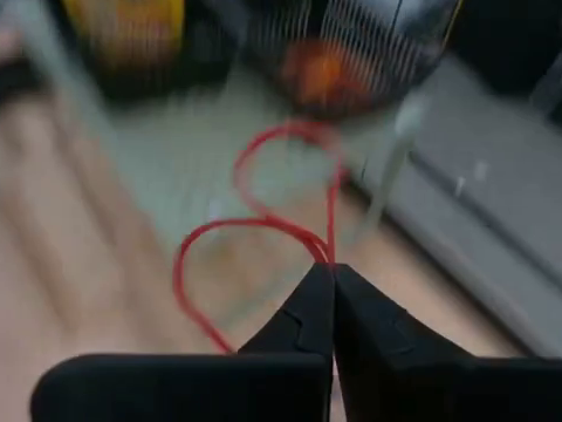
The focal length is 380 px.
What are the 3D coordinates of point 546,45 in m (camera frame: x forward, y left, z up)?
(1.843, -1.346, 0.841)

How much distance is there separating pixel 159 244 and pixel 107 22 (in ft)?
0.65

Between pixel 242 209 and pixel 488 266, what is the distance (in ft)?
4.70

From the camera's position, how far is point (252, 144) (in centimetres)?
26.0

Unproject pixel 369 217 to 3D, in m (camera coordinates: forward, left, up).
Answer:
(0.421, -0.100, -0.007)

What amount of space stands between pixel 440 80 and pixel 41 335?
2244mm

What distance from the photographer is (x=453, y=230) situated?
147.6 centimetres

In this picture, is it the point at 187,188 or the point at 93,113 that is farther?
the point at 93,113

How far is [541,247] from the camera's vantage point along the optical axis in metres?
1.47

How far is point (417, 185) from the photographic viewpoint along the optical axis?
62.89 inches

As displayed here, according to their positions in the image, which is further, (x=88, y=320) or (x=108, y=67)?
(x=88, y=320)

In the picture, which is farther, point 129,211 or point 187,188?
point 129,211

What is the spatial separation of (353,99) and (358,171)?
0.19 meters

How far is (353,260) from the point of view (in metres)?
0.39

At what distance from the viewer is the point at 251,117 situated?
27.6cm

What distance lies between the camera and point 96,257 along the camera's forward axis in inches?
14.40

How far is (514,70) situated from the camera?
1.91 metres

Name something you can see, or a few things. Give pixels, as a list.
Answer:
- red rubber band [251,236]
